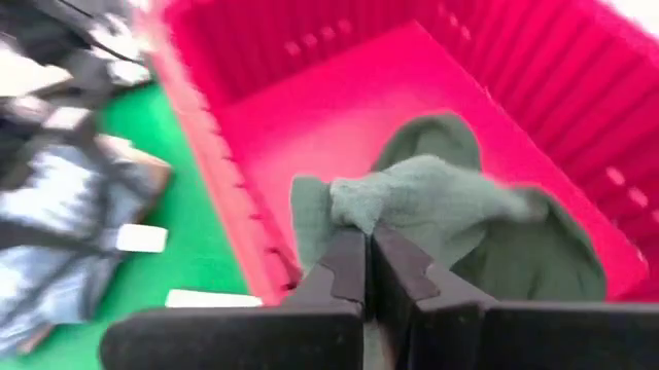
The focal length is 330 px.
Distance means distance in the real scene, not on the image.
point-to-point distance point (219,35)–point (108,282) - 0.373 metres.
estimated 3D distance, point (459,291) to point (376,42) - 0.597 metres.
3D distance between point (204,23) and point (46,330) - 0.432 metres.
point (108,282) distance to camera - 0.457 metres.
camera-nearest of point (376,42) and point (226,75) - Point (226,75).
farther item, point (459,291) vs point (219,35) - Point (219,35).
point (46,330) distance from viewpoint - 0.407 metres.
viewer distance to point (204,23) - 0.427 metres.
